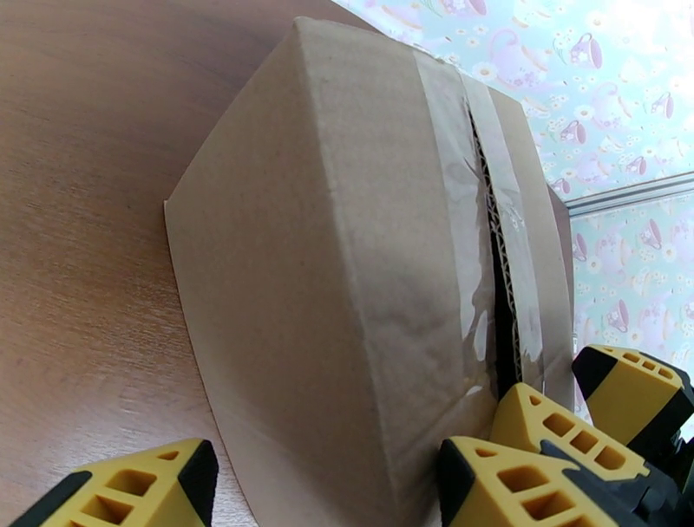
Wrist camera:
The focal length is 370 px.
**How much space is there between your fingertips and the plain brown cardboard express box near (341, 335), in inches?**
I'd put it at 1.3 in.

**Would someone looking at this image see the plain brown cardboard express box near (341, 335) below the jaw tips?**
No.

